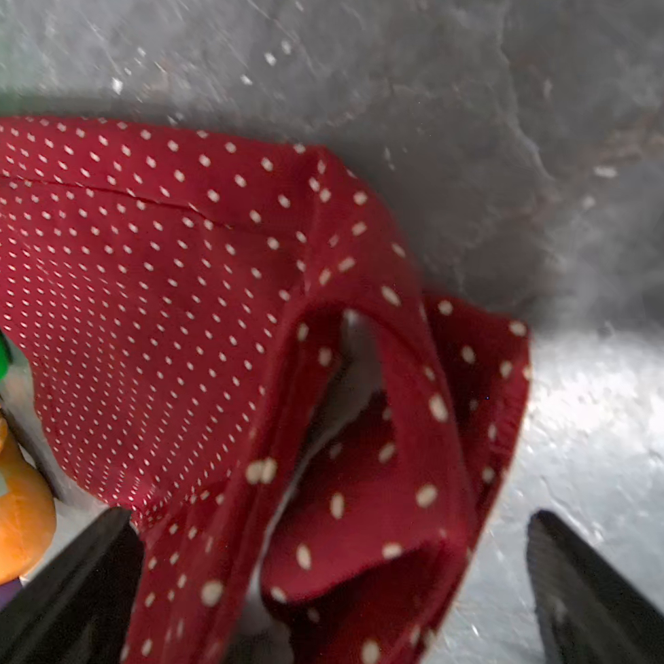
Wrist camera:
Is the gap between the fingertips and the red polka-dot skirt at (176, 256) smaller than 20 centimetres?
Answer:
yep
